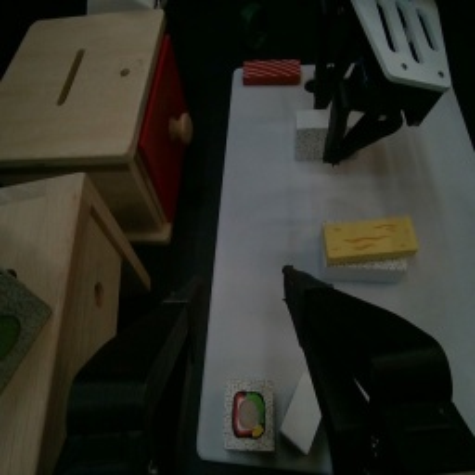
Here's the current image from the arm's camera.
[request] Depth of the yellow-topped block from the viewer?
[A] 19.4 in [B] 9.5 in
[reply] B
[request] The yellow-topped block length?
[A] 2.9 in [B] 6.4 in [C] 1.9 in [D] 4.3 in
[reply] A
